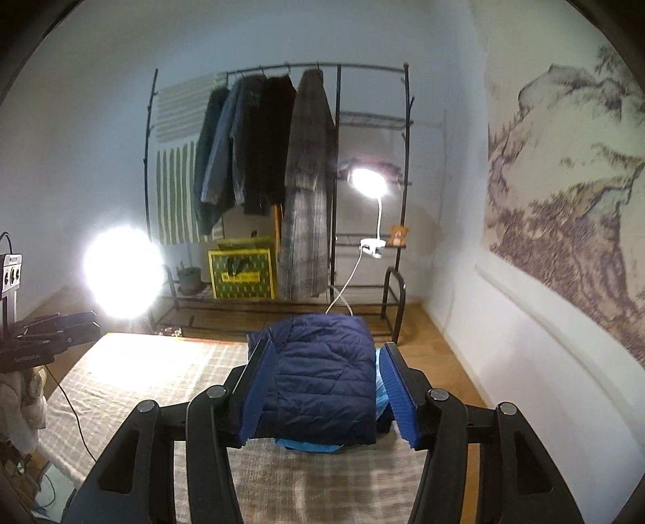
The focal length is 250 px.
Tell me the distance from the viewpoint to the light blue garment at pixel (x=306, y=447). About 416 millimetres.
Where along the depth axis is the black clothes rack at pixel (x=337, y=148), counting from the camera? About 1042 millimetres.
the camera and the yellow-green bag at pixel (x=241, y=274) less than 900 millimetres apart? No.
please estimate depth for the clip lamp at pixel (x=369, y=181) About 871 millimetres.
Guess how far the folded navy quilted jacket at pixel (x=322, y=370) is from the lens. About 528 millimetres.
